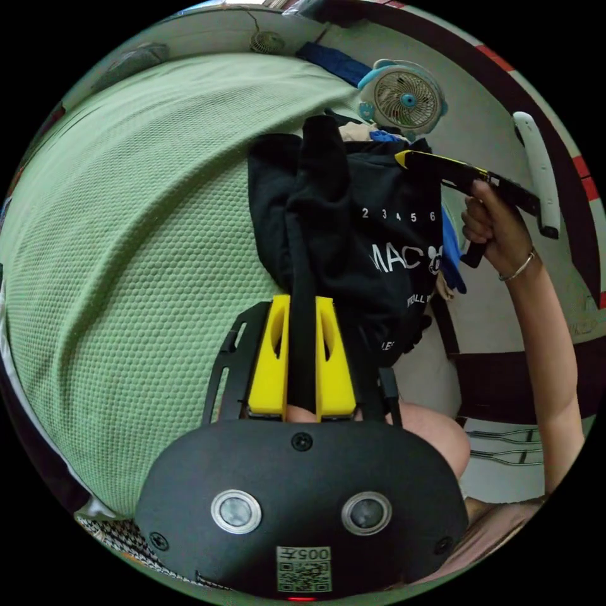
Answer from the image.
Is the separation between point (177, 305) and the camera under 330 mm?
Yes
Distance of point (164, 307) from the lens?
The picture puts point (164, 307) at a depth of 126 mm.
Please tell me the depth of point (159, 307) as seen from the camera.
Seen from the camera, point (159, 307) lies at a depth of 123 mm.
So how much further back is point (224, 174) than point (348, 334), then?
The depth offset of point (224, 174) relative to point (348, 334) is 62 mm.
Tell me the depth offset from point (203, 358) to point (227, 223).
The extra depth of point (227, 223) over point (203, 358) is 21 mm.
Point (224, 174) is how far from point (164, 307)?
The estimated distance from point (224, 174) to point (164, 307) is 156 mm.
